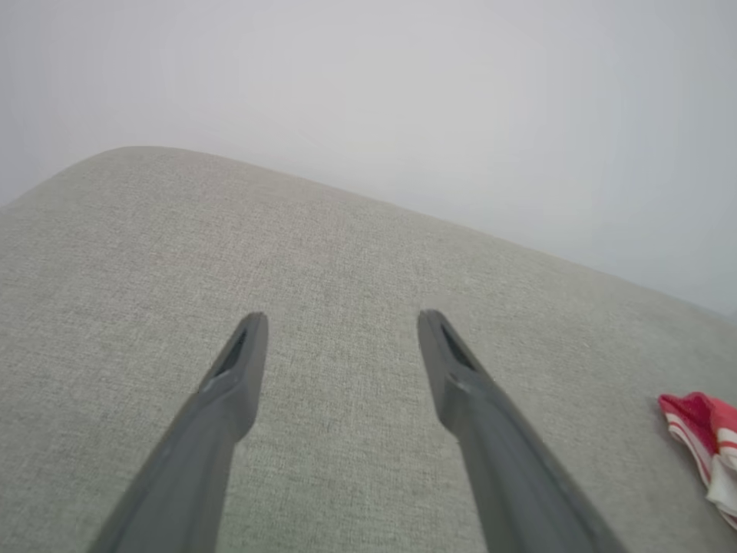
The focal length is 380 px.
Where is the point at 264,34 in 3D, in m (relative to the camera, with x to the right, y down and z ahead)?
(-0.124, -0.289, 0.430)

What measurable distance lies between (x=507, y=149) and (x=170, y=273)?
17.86 inches

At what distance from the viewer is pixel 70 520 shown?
0.132 m

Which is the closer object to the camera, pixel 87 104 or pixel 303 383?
pixel 303 383

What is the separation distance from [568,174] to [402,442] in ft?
1.596

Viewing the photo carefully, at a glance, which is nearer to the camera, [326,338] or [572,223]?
[326,338]

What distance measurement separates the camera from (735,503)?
219mm

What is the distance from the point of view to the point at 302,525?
0.159 metres

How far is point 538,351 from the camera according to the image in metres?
0.283

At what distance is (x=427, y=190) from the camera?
21.78 inches

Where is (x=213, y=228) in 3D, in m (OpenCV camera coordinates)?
(-0.120, -0.037, 0.283)

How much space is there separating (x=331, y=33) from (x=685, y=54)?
0.422 meters

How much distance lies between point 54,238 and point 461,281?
298 millimetres

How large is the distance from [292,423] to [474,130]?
0.446 metres

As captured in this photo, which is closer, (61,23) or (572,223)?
(61,23)

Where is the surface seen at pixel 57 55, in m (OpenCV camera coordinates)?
(-0.385, -0.273, 0.419)

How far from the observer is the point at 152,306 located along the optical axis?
0.214 meters

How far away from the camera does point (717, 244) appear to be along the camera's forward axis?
0.616m

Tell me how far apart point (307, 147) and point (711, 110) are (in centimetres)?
52.8

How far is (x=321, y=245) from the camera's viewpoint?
11.89 inches

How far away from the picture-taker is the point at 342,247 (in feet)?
1.009

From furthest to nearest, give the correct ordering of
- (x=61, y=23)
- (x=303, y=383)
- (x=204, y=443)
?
(x=61, y=23), (x=303, y=383), (x=204, y=443)

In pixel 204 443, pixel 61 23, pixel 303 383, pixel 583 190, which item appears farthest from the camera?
pixel 583 190
